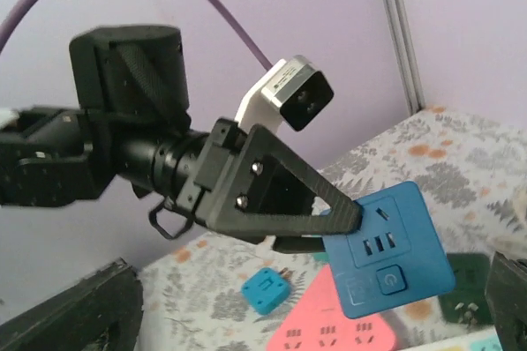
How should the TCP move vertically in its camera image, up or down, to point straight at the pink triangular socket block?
Down.
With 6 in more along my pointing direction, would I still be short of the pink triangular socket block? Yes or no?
Yes.
